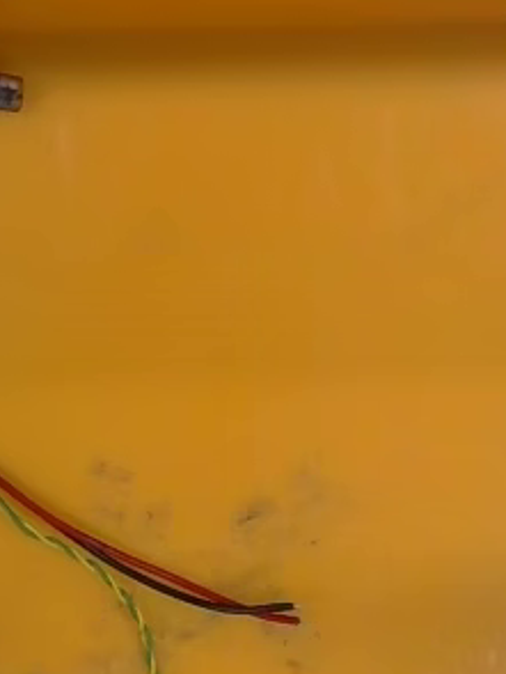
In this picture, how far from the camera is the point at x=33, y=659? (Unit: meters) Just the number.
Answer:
0.22
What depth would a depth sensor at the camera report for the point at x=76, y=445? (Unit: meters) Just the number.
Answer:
0.21
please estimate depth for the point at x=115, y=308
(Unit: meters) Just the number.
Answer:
0.20
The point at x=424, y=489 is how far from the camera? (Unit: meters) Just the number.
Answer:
0.22
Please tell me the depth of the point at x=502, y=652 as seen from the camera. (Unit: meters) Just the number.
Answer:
0.23
